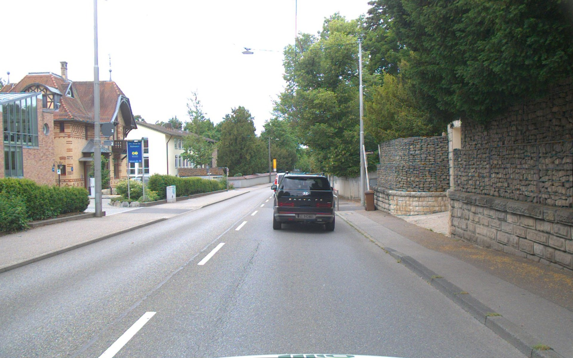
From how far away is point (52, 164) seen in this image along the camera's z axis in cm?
3798

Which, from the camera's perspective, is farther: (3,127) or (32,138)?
(32,138)

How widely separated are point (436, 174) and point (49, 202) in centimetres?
1407

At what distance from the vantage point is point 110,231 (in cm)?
1477

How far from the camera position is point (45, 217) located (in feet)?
55.5

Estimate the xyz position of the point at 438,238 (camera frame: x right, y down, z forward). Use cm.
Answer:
(373, 151, 1217)

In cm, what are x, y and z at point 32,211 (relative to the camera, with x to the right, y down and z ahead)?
(-861, 112, 1603)

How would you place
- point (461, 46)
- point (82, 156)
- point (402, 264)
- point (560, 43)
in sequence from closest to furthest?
point (560, 43) < point (461, 46) < point (402, 264) < point (82, 156)

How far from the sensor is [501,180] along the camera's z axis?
9.91 meters

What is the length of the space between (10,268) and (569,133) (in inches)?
397

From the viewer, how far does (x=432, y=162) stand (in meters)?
18.4

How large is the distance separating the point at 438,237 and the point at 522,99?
5420mm

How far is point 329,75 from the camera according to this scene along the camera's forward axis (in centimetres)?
3366

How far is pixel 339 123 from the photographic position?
33337 mm

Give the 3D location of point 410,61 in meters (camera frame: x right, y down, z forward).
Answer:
(2.36, -2.16, 9.52)

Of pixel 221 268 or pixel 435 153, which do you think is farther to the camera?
pixel 435 153

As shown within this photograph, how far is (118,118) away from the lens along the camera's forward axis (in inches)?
1936

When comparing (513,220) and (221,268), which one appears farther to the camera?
(513,220)

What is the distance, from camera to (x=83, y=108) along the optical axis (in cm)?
4638

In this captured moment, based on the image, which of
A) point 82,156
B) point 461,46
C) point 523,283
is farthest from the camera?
point 82,156

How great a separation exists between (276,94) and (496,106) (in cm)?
2839

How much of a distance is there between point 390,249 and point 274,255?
2777 mm

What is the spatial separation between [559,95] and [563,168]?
129cm
